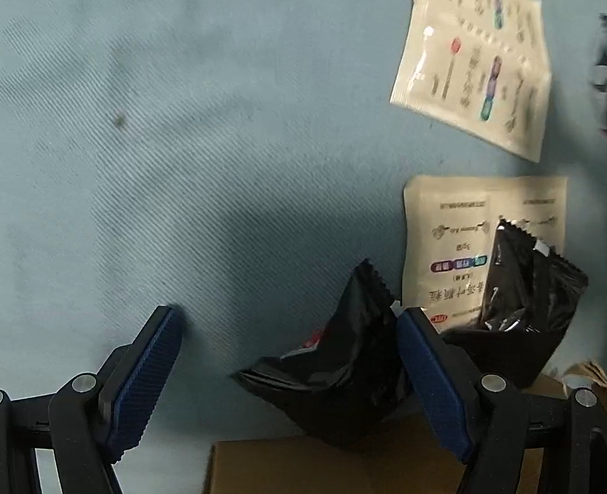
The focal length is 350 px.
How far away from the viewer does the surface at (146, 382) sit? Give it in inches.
3.2 in
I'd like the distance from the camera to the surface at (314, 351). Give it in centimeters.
11.6 cm
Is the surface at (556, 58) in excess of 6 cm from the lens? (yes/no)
Yes
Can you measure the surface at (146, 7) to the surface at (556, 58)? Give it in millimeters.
186 mm
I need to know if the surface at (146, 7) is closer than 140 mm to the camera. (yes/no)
Yes
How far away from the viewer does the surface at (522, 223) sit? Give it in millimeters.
126 mm
